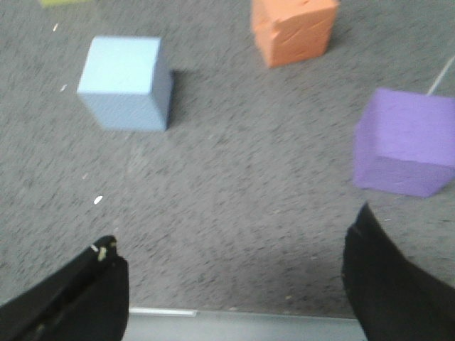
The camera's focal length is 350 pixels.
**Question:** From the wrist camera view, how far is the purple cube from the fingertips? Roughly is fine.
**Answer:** 191 millimetres

